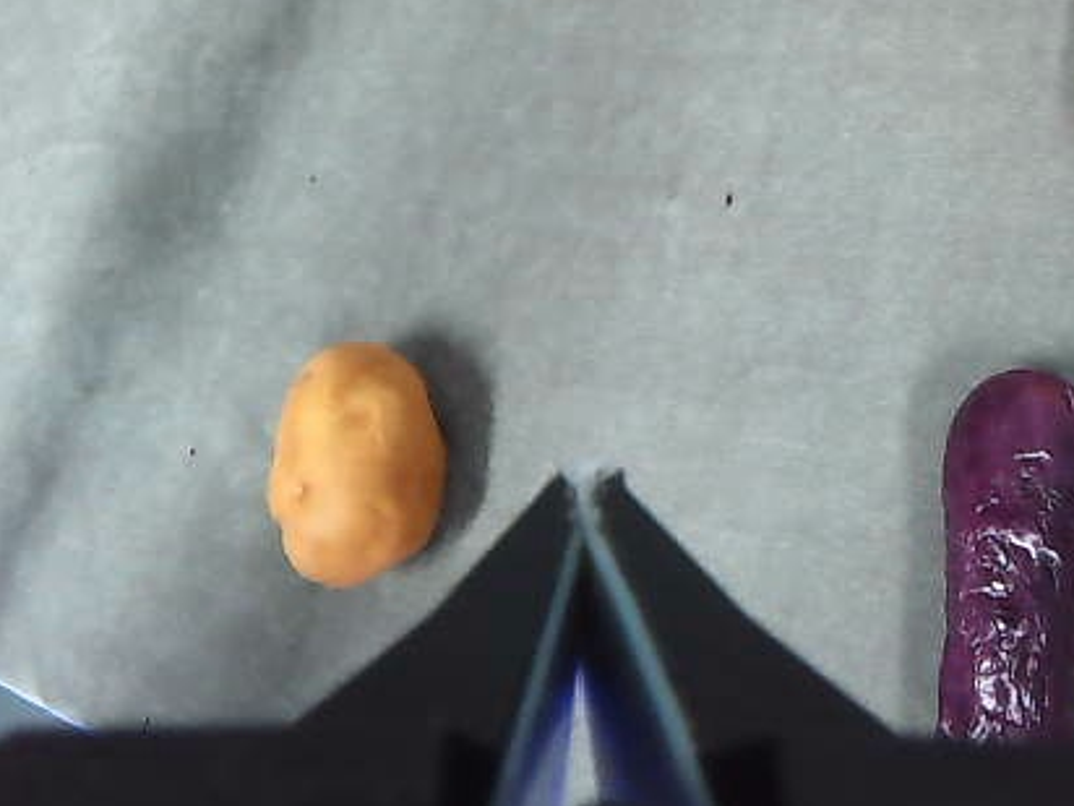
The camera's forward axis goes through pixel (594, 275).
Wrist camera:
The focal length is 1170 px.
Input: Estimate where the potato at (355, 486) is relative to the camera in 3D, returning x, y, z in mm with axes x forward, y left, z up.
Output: (421, 85, -76)
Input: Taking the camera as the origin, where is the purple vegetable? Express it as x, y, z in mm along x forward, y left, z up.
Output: (317, -117, -57)
